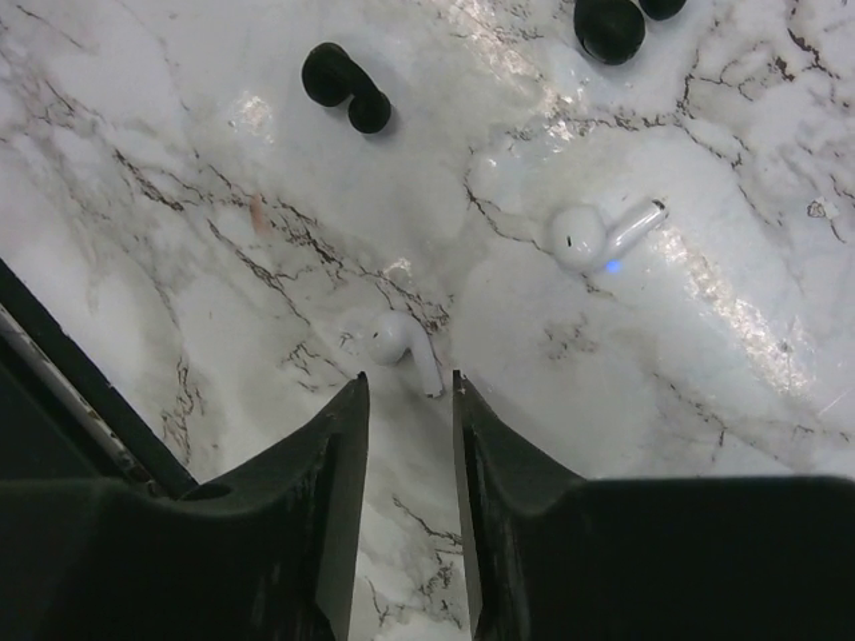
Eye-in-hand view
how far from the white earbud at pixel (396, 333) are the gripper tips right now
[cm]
2.0
